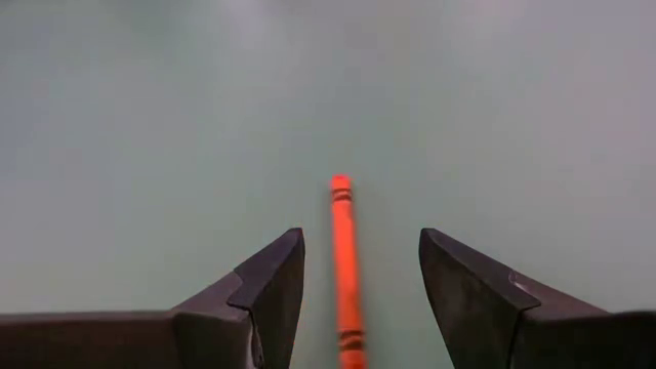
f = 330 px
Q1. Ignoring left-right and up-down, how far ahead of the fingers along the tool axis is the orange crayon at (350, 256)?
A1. Estimated 0.9 in.

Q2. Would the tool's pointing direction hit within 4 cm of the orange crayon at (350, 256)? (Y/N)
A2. Y

